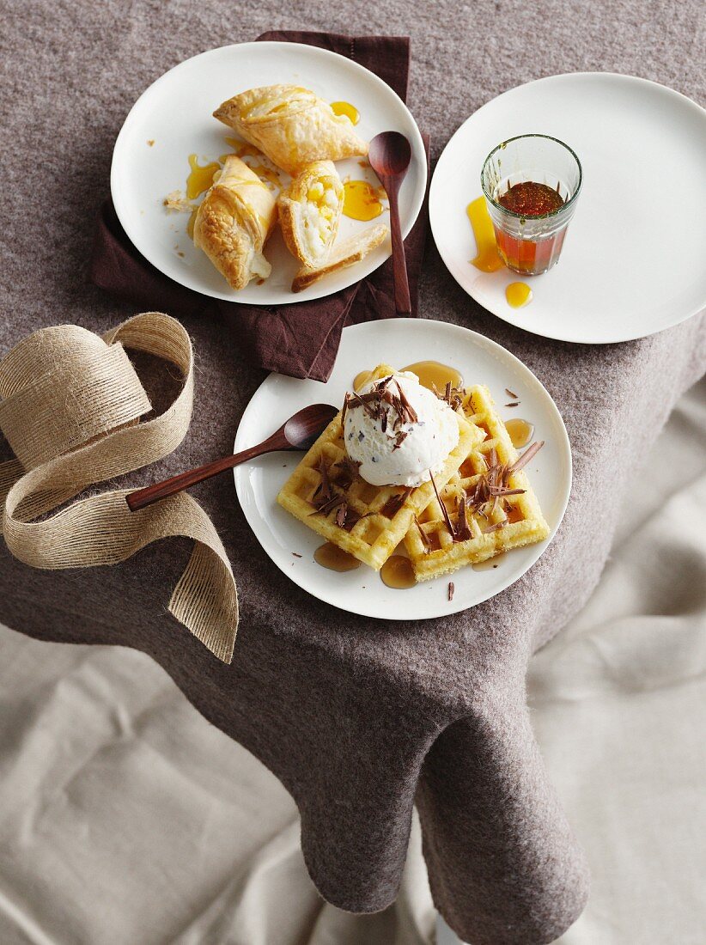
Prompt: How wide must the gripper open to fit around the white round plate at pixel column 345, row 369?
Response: About 21.1 centimeters, judging by the image.

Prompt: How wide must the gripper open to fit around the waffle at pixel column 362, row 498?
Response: About 10.0 centimeters, judging by the image.

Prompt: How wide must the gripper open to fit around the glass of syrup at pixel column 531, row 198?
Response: About 6.2 centimeters, judging by the image.

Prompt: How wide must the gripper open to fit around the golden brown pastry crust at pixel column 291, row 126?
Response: About 5.7 centimeters, judging by the image.

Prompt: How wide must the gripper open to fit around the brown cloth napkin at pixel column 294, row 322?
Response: About 23.4 centimeters, judging by the image.

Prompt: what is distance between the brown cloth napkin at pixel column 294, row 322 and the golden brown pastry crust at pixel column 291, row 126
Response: Roughly 13.7 centimeters in a straight line.

